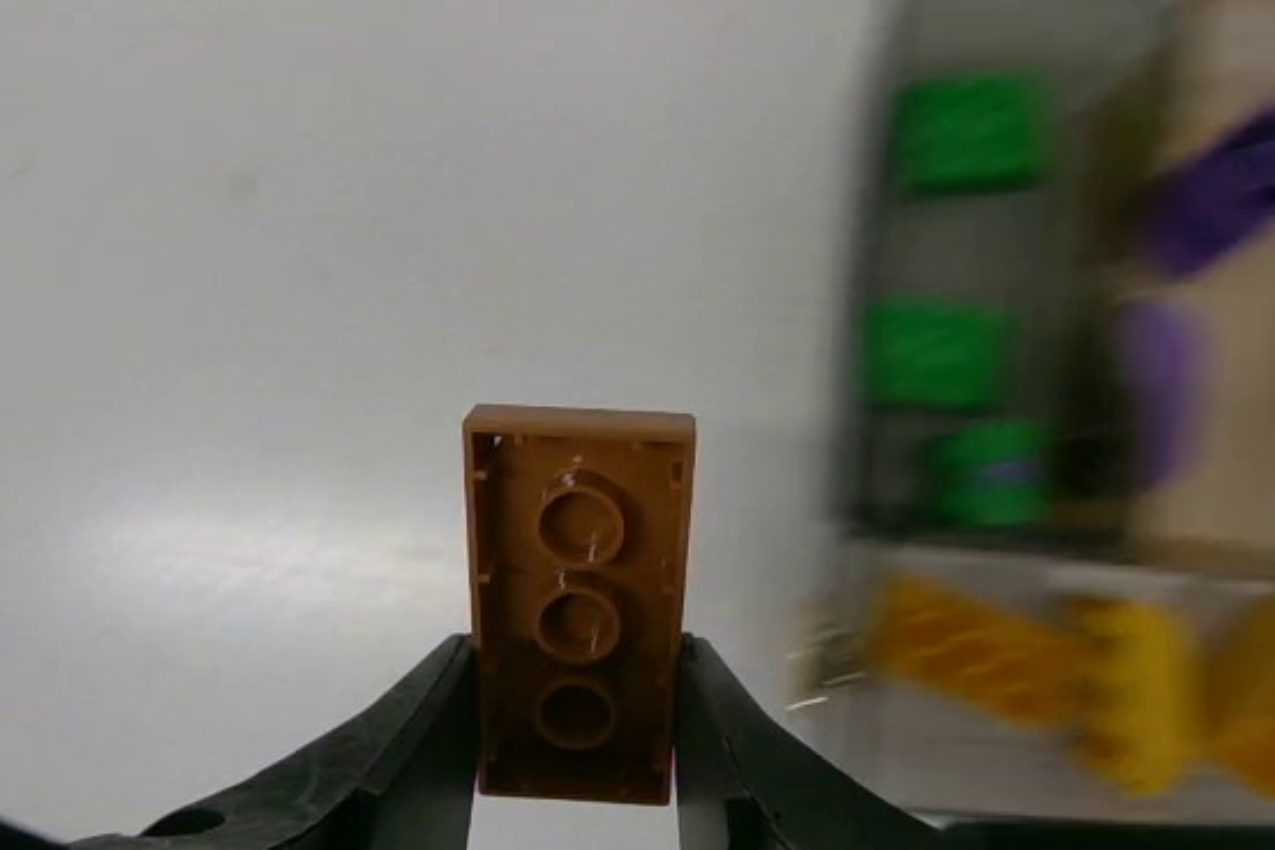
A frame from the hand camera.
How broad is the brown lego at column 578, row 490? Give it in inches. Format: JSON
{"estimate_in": 1.2}
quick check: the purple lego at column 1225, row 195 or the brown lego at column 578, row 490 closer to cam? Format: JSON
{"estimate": "brown lego"}
